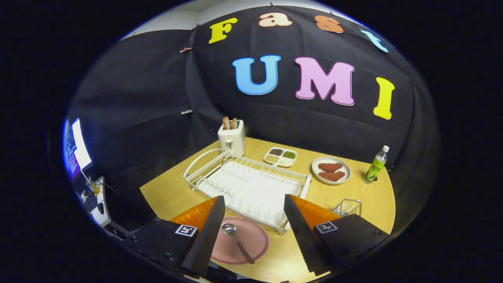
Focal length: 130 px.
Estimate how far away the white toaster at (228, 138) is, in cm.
61.1
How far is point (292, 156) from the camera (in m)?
0.630
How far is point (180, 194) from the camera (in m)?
0.412
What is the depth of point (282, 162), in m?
0.589
